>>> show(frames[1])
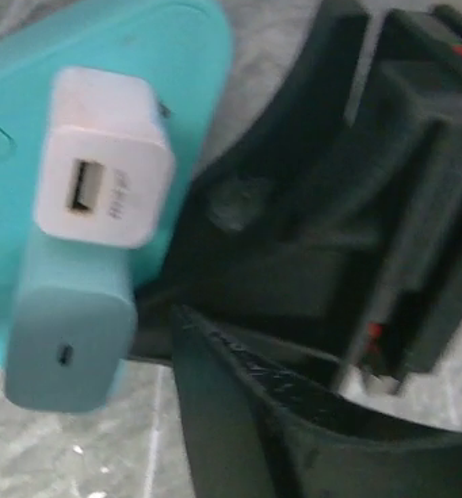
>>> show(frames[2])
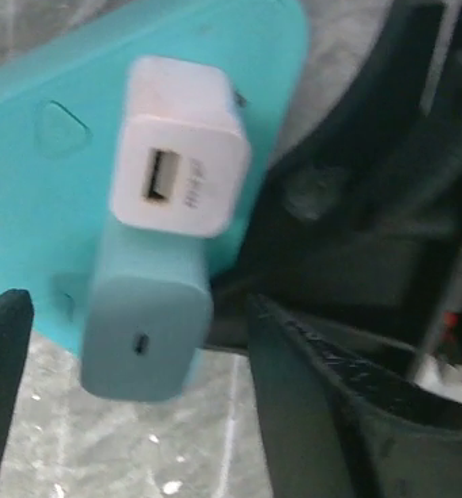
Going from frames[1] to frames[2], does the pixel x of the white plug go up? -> Yes.
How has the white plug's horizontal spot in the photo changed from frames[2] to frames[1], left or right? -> Left.
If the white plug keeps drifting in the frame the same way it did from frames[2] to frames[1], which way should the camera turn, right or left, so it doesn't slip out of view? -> Left.
